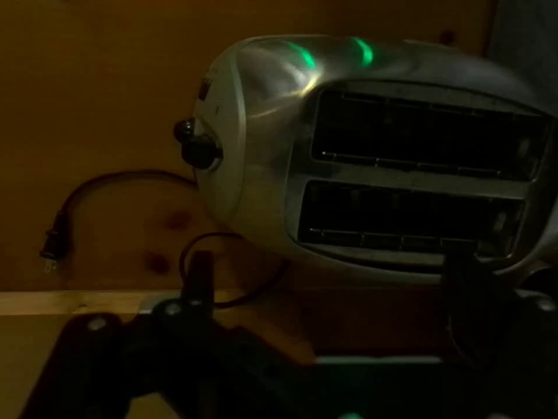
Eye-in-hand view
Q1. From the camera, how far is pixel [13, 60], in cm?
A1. about 35.7 centimeters

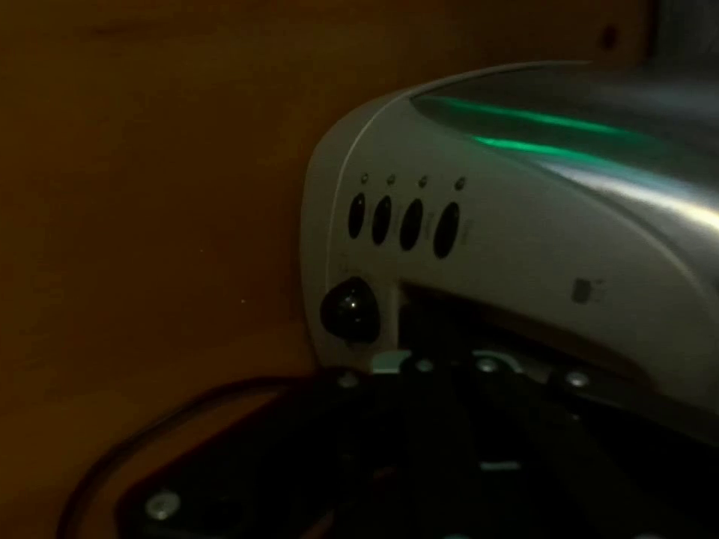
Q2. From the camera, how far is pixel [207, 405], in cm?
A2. about 25.8 centimeters

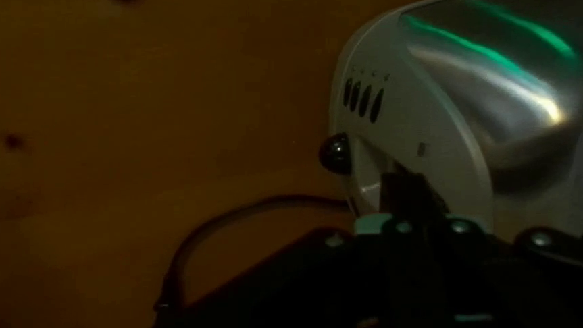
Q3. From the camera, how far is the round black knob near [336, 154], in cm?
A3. about 28.2 centimeters

